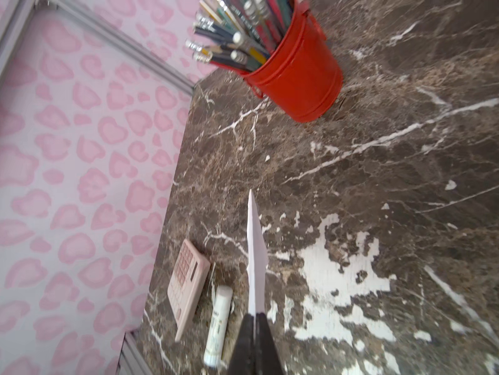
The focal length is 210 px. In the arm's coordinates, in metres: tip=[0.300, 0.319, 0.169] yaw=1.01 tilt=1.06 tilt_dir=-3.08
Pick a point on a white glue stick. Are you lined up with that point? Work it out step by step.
White glue stick: pixel (212, 357)
Where the gripper would land if lowered vertically: (260, 306)
Gap right in the picture ≈ -0.224 m
Gap up in the picture ≈ -0.103 m
Picture right, in the arm's axes = (cos(yaw), sin(yaw)) = (cos(1.01), sin(1.01)) = (0.532, 0.847)
Picture up, in the arm's axes = (-sin(yaw), cos(yaw)) = (-0.847, 0.532)
Move = gap right × picture right + gap up × picture up = -0.224 × (0.532, 0.847) + (-0.103) × (-0.847, 0.532) = (-0.032, -0.245) m
Goal = tip + move = (0.300, 0.319) + (-0.032, -0.245) = (0.268, 0.074) m
Distance to move = √((-0.032)² + (-0.245)²) = 0.247 m
Lined up (within 0.02 m)? 0.247 ≥ 0.02, so no
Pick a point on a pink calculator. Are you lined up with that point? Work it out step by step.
Pink calculator: pixel (191, 268)
Where the gripper would land if lowered vertically: (260, 306)
Gap right in the picture ≈ -0.301 m
Gap up in the picture ≈ 0.008 m
Picture right, in the arm's axes = (cos(yaw), sin(yaw)) = (cos(1.01), sin(1.01)) = (0.532, 0.847)
Picture up, in the arm's axes = (-sin(yaw), cos(yaw)) = (-0.847, 0.532)
Move = gap right × picture right + gap up × picture up = -0.301 × (0.532, 0.847) + 0.008 × (-0.847, 0.532) = (-0.167, -0.251) m
Goal = tip + move = (0.300, 0.319) + (-0.167, -0.251) = (0.133, 0.068) m
Distance to move = √((-0.167)² + (-0.251)²) = 0.301 m
Lined up (within 0.02 m)? 0.301 ≥ 0.02, so no
